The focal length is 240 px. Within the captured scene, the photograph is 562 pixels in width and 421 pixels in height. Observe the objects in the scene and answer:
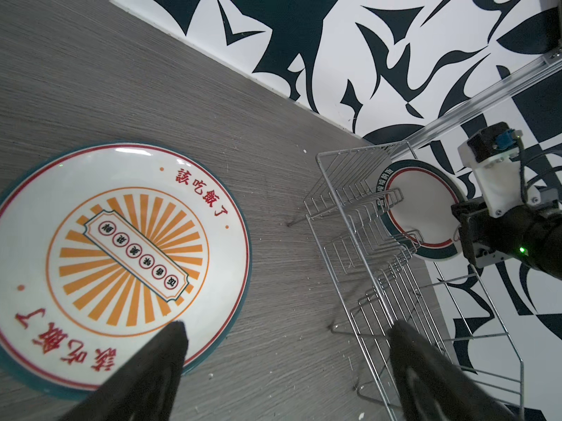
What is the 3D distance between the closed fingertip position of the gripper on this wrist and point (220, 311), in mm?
161

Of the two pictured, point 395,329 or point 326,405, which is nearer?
point 395,329

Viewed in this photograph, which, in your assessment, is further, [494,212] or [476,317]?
[476,317]

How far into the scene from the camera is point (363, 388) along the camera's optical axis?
0.339m

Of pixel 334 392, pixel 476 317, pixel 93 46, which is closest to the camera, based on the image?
pixel 93 46

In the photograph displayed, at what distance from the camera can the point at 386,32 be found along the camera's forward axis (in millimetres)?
417

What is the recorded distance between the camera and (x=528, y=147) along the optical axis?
0.530 metres

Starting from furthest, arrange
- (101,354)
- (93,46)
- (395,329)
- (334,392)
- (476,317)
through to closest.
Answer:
1. (476,317)
2. (334,392)
3. (93,46)
4. (101,354)
5. (395,329)

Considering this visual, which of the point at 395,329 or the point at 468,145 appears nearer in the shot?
the point at 395,329

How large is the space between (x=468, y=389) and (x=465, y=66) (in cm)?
67.5

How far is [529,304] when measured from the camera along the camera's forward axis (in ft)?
1.674

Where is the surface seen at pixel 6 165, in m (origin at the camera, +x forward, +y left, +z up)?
(0.189, 0.217, 0.033)

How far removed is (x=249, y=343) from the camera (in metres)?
0.262

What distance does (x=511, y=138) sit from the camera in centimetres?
25.1

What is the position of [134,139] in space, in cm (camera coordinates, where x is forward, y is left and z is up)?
(25.6, 15.9, 7.3)

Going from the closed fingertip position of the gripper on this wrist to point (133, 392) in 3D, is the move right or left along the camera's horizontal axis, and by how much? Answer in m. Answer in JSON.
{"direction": "left", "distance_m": 0.042}

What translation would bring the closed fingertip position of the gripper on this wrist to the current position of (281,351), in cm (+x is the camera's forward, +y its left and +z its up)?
(18.6, 0.0, -10.7)

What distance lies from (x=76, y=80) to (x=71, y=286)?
7.52 inches

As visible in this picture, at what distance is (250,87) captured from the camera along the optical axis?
40.7 cm

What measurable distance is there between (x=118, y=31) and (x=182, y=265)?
0.278 m

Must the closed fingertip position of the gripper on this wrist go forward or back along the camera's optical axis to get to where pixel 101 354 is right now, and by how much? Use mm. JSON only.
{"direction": "forward", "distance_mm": 86}

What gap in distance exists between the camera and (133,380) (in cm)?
6.7

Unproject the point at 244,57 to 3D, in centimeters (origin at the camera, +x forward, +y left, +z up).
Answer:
(41.8, 6.5, 26.1)

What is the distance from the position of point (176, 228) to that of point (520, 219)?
362mm

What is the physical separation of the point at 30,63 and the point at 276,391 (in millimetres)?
389

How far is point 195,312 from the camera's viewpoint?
9.09 inches

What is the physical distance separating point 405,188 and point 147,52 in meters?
0.453
